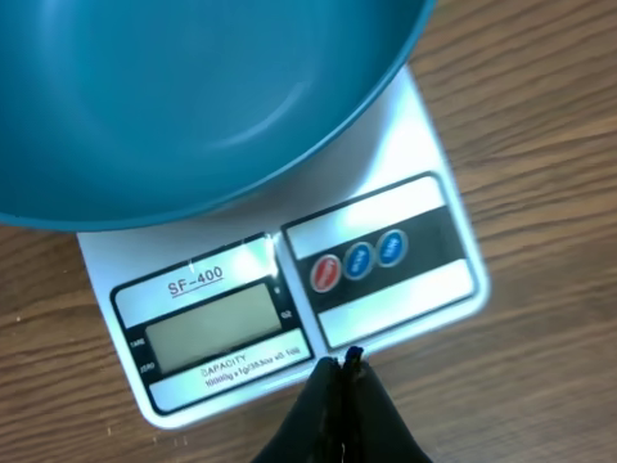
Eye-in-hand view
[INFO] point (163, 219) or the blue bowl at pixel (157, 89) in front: Point (163, 219)
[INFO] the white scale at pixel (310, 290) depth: 17.0 cm
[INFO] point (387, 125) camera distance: 17.0 cm
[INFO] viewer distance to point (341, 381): 8.5 cm
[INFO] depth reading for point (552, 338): 17.7 cm
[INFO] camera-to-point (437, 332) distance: 18.2 cm
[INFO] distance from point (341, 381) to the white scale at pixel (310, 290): 8.6 cm
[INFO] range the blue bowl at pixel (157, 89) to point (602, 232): 20.4 cm
